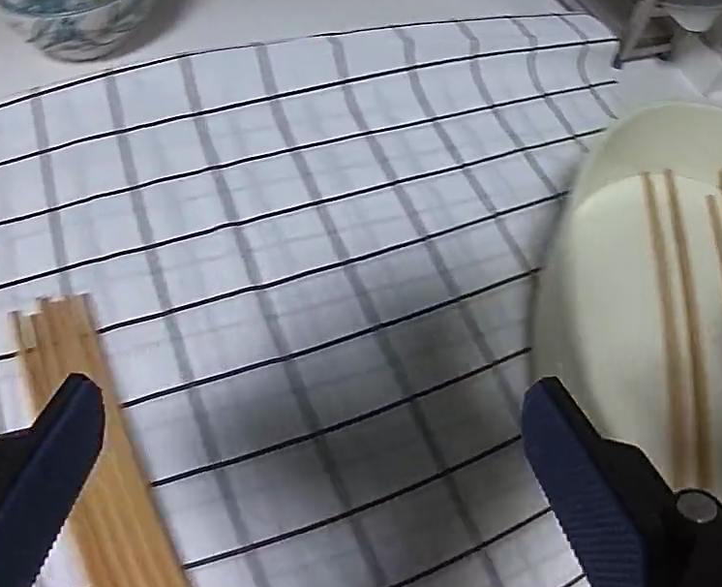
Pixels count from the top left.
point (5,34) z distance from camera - 0.346 metres
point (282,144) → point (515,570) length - 0.257 metres
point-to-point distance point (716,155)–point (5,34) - 0.503 metres
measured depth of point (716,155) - 0.328 metres
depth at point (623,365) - 0.276 metres
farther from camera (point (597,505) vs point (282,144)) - point (282,144)
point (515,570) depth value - 0.245 metres
